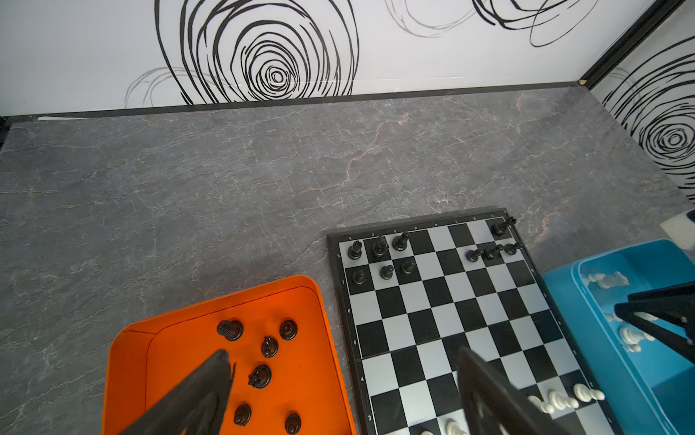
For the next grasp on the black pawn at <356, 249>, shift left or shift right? right
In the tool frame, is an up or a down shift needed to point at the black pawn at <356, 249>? down
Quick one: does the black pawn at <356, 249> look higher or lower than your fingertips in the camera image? higher
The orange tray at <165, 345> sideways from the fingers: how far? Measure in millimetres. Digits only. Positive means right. -189
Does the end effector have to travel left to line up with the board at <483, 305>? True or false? false
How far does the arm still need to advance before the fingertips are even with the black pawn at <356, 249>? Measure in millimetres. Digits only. 187
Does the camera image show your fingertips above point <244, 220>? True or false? false
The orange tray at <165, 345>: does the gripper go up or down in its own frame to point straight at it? down
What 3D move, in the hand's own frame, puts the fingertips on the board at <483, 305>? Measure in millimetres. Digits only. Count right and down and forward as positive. [176, 137, 165]
